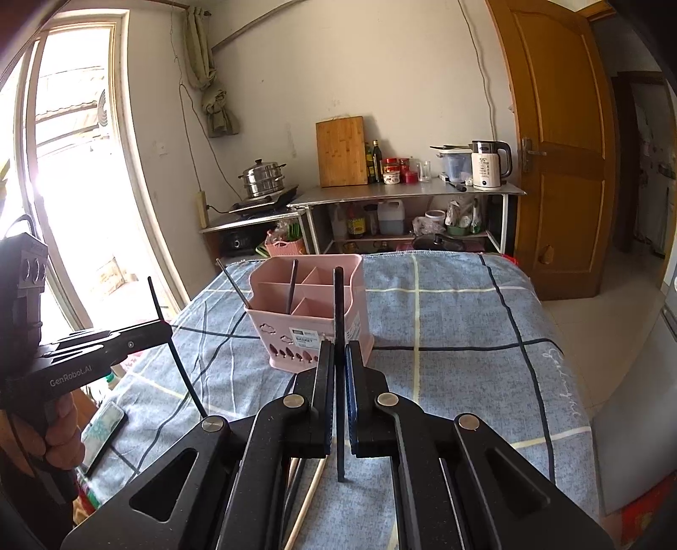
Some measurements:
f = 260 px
- Say the depth of the surface at x=349, y=149. (Unit: mm)
- Around 1446 mm.
- Judging by depth only, is the surface at x=382, y=418 nearer to the viewer than the surface at x=169, y=275? Yes or no?
- Yes.
- How much extra depth does the surface at x=470, y=218 have over the surface at x=247, y=342? (Unit: mm)
- Around 961 mm.
- Give me the range from the camera to the surface at x=444, y=429. (Unit: mm)
- Around 65 mm.
- How far does the camera sit from the surface at x=534, y=397? (Unit: mm)
- Around 228 mm.
- Not the pixel distance, the real one: how far is the surface at x=534, y=397 from the surface at x=349, y=149? (Unit: mm)
- Around 1561 mm.
